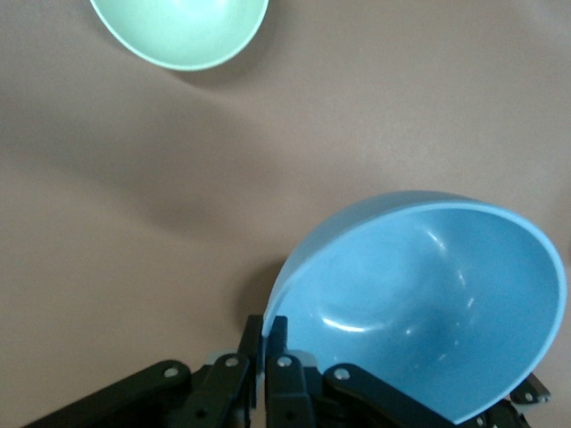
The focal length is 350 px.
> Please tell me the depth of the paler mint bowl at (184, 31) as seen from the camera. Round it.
0.30 m
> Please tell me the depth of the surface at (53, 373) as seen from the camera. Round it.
0.41 m
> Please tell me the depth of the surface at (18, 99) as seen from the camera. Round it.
0.31 m
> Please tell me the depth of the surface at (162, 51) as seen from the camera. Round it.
0.28 m
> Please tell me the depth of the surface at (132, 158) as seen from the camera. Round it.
0.34 m
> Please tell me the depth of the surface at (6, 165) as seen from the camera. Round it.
0.32 m
